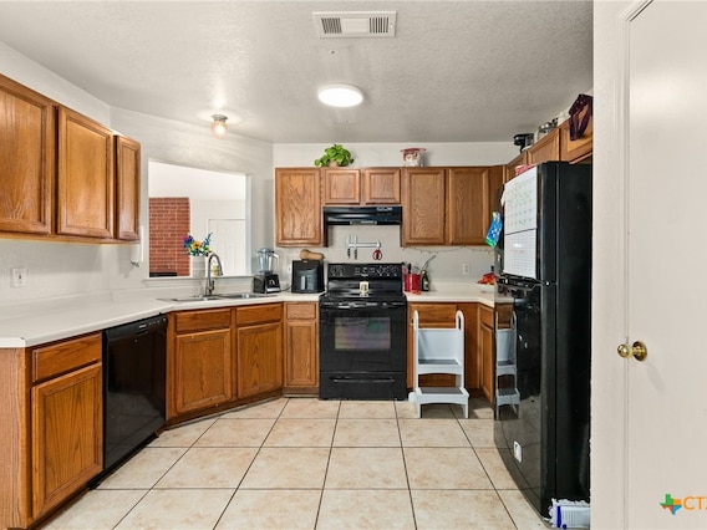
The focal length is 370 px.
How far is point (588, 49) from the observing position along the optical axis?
6.65 feet

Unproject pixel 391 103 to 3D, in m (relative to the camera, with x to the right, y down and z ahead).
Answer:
(0.29, -1.23, 2.80)

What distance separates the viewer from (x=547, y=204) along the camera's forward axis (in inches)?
63.2

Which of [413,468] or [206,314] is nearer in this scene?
[413,468]

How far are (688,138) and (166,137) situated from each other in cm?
347

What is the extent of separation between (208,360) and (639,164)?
111 inches

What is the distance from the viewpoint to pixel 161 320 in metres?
2.55

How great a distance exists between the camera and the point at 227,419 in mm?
2823

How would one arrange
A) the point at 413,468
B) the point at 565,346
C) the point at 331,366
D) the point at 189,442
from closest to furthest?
the point at 565,346 < the point at 413,468 < the point at 189,442 < the point at 331,366

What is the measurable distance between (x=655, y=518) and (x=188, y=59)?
2909 millimetres

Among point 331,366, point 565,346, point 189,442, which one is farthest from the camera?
point 331,366

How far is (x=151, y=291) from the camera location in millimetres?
3125

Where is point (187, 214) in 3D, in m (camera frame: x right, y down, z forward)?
(-1.72, -0.52, 3.92)

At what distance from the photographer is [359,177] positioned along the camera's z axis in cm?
355

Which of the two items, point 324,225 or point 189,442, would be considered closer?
point 189,442

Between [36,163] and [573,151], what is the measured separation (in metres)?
2.95

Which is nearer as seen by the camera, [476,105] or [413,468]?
[413,468]

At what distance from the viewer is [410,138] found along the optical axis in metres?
3.66

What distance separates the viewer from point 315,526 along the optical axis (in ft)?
5.41

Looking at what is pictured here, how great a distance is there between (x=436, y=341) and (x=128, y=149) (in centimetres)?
277

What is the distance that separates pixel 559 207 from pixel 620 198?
1.64 feet

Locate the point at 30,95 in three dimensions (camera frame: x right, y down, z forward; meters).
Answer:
(-1.61, -0.85, 1.92)

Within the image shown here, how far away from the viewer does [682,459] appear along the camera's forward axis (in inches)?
34.4
